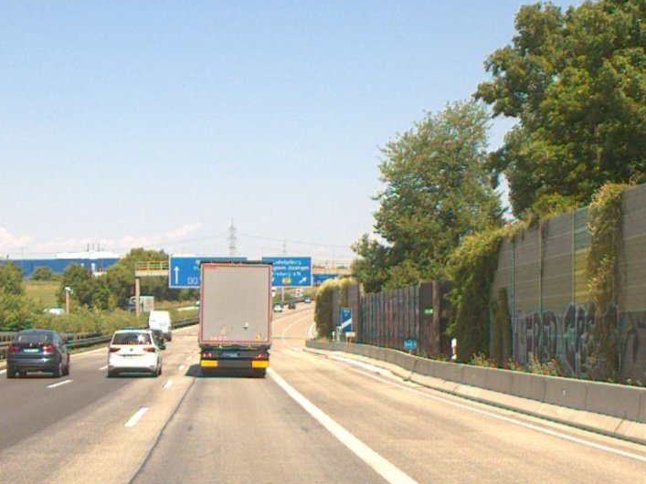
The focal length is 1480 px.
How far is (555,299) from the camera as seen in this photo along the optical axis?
131 ft

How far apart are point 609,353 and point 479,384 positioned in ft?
20.5

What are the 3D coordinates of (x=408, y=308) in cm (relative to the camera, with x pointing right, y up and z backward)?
(375, -279, -6506)

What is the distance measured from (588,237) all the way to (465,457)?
17.7m

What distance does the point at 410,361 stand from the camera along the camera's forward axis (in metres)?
54.2

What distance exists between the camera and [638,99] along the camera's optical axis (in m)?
38.1

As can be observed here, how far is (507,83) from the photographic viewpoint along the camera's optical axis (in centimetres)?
5335

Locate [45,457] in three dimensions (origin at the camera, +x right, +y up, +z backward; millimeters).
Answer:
(-3456, -2555, -18126)

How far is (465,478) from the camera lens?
16329mm

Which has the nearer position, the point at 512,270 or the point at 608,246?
the point at 608,246

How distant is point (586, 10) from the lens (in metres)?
39.7

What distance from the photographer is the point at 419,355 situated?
51.5 m

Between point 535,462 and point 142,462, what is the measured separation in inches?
193

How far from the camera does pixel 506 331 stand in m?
46.0

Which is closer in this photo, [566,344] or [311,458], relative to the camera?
[311,458]

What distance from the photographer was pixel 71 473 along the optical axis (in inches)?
633

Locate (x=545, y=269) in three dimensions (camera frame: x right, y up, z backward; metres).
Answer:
(6.14, -0.74, -41.14)

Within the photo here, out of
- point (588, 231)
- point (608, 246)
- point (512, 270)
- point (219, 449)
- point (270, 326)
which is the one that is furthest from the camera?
point (270, 326)

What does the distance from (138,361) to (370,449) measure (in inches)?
1202

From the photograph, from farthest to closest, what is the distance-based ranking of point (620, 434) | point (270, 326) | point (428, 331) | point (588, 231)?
point (428, 331) > point (270, 326) > point (588, 231) > point (620, 434)

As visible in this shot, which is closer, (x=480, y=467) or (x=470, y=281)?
(x=480, y=467)

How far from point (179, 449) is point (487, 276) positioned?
30.6 metres

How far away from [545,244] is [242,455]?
77.3ft
